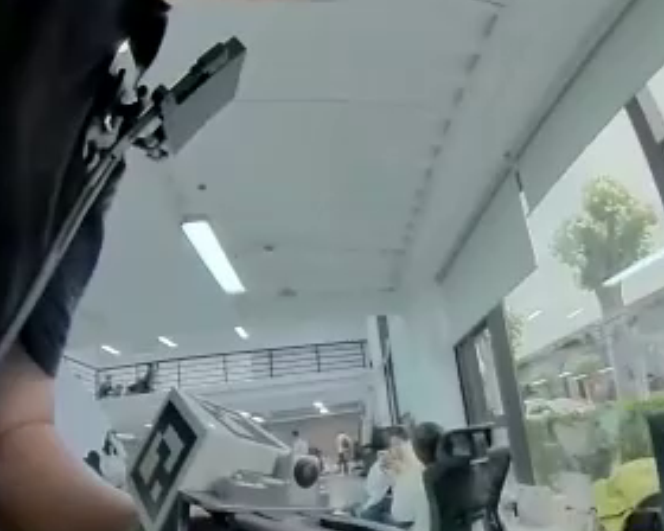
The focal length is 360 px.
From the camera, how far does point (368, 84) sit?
211.9 centimetres

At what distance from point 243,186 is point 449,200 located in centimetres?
148.6

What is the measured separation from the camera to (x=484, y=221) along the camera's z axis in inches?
96.24

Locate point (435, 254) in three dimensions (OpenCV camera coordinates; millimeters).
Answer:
(906, -119, 3245)

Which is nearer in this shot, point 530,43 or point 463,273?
point 530,43

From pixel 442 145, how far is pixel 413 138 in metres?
0.21

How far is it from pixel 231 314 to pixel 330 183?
7.243ft

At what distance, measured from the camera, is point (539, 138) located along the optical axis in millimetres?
1737

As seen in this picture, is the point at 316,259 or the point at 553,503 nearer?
the point at 553,503

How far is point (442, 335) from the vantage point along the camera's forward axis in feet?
10.93

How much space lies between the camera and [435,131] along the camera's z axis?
238.1 cm

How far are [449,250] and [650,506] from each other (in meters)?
2.64

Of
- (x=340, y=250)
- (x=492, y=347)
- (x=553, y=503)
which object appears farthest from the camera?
(x=340, y=250)

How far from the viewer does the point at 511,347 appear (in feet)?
7.20

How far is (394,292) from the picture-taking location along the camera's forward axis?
4.39m

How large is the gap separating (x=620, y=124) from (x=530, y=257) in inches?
33.67

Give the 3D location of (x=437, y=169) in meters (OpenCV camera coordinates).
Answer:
(0.718, -0.724, 2.624)

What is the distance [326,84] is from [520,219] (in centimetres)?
135.0

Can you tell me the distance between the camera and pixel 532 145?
1.82 m

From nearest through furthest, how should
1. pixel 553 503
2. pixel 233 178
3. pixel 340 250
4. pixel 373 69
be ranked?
pixel 553 503 → pixel 373 69 → pixel 233 178 → pixel 340 250

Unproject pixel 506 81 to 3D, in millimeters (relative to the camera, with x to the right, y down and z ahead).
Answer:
(771, -979, 1661)

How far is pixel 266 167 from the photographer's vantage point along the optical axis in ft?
8.89

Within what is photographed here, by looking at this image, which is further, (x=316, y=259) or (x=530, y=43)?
(x=316, y=259)
